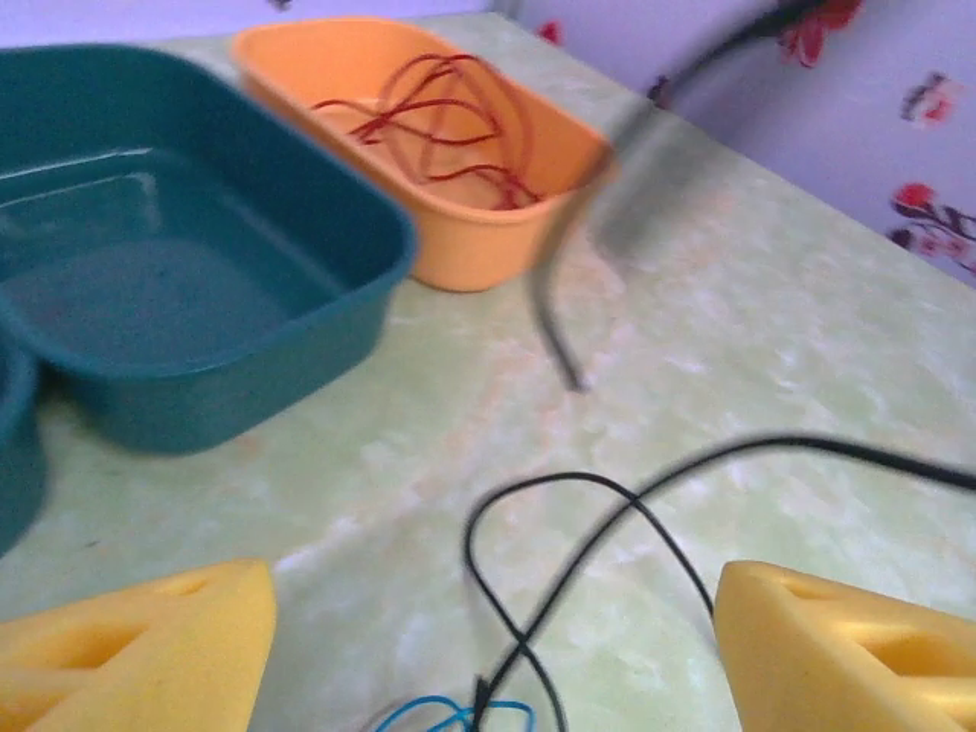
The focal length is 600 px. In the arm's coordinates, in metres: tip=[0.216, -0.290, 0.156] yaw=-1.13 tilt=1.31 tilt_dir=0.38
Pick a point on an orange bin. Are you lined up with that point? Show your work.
Orange bin: at (458, 252)
Where the gripper would land, going straight down: below the image
Error right in the image ≈ -0.001 m
Error up in the image ≈ 0.227 m
Image right, in the arm's axes = (cos(yaw), sin(yaw)) = (cos(-1.13), sin(-1.13)) = (0.427, -0.904)
Image up, in the arm's axes = (-sin(yaw), cos(yaw)) = (0.904, 0.427)
Move = error right * image right + error up * image up = -0.001 * (0.427, -0.904) + 0.227 * (0.904, 0.427) = (0.205, 0.098) m
Goal = tip + move = (0.216, -0.290) + (0.205, 0.098) = (0.421, -0.192) m
Distance to move = sqrt(0.205^2 + 0.098^2) = 0.227 m
Lined up (within 0.02 m)? 0.227 >= 0.02, so no
